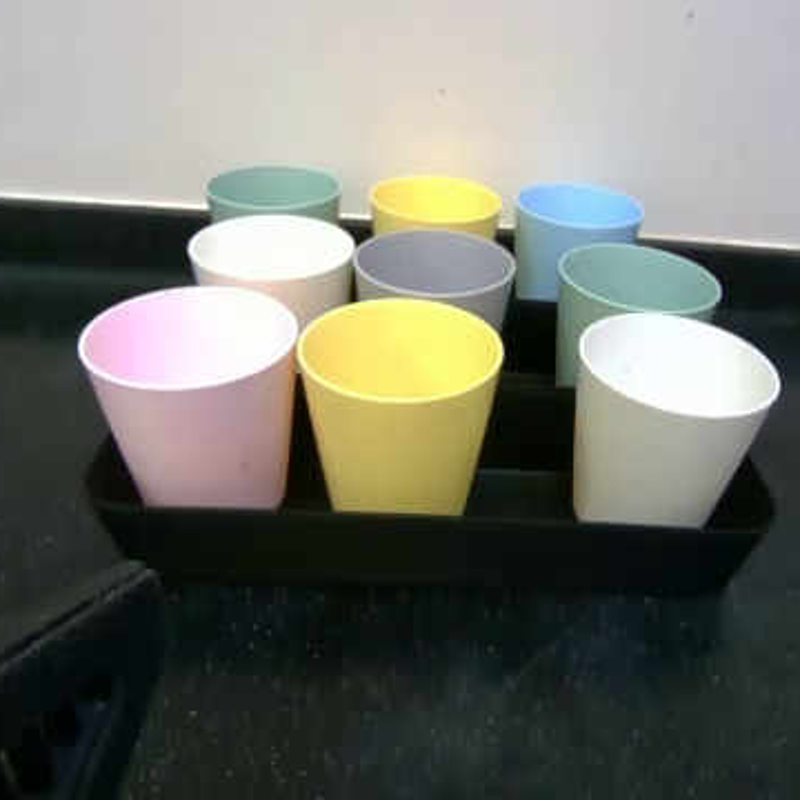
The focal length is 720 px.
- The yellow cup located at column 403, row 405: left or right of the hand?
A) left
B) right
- A
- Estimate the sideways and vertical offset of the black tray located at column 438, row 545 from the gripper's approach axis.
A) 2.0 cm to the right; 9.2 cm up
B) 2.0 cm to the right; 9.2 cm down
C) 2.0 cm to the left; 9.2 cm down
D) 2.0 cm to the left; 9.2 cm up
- C
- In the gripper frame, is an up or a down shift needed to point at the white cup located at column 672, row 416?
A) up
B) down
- B
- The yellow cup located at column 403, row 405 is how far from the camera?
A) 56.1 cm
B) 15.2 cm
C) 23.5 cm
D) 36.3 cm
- C
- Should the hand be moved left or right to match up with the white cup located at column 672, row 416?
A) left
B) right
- B
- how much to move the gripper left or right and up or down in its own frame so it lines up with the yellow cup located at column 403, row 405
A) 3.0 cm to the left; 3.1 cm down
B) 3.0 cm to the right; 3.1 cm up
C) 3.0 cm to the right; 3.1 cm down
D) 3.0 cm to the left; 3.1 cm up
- A
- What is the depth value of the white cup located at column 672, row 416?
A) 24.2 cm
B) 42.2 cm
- A
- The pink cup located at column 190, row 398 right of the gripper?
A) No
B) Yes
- A
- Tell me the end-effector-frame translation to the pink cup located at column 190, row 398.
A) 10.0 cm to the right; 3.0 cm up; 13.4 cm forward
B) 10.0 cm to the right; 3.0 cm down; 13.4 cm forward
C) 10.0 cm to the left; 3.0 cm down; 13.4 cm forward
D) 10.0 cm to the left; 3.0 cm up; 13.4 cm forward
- C
